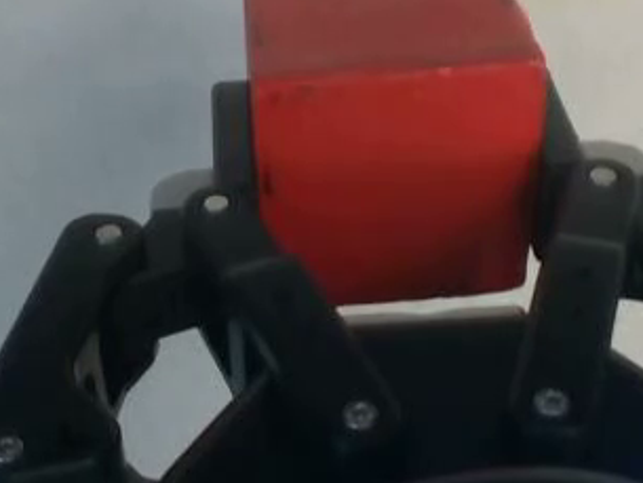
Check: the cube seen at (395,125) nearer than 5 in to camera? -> No.
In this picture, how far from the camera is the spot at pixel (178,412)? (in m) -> 0.457 m.
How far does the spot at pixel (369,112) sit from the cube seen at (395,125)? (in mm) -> 4 mm.
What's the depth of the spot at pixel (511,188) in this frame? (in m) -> 0.198 m.
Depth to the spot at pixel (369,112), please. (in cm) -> 18.9 cm.
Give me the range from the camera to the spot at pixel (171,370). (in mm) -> 447 mm.
